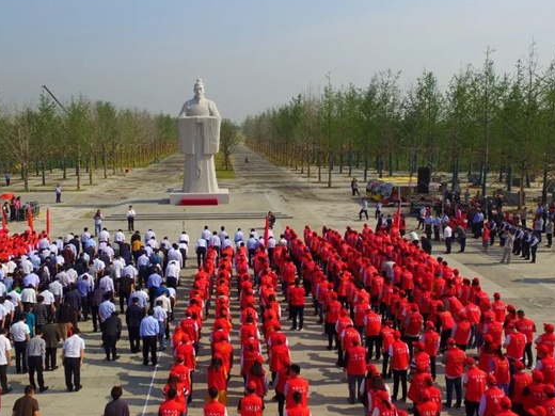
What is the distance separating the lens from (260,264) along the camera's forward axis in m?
15.9

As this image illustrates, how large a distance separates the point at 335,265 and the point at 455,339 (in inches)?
193

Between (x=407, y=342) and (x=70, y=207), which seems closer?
(x=407, y=342)

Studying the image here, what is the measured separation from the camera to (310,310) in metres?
16.3

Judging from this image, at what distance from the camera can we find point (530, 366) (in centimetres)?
1242

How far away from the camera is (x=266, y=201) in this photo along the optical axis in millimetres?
40207

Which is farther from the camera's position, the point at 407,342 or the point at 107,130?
the point at 107,130

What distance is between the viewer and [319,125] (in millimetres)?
60572

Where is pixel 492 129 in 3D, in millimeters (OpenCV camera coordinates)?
(17281, -6346, 47793)

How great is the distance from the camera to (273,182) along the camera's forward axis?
55868 mm

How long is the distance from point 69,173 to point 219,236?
56.2 meters

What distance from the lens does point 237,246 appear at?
1934 cm

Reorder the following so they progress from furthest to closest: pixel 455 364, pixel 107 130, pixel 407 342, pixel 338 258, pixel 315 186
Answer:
1. pixel 107 130
2. pixel 315 186
3. pixel 338 258
4. pixel 407 342
5. pixel 455 364

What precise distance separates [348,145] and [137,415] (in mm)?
57477

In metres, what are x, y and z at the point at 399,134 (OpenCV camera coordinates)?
(11.97, -7.21, 57.66)

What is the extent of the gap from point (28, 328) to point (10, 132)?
47756 mm

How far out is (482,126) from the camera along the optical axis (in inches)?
1884

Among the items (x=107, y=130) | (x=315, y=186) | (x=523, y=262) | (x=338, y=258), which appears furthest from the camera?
(x=107, y=130)

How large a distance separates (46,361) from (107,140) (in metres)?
54.2

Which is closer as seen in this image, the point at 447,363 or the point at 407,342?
the point at 447,363

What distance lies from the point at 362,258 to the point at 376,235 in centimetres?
439

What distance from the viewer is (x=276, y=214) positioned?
34.3 meters

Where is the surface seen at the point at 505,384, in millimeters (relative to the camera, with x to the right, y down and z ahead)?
(3645, 2835, 9626)
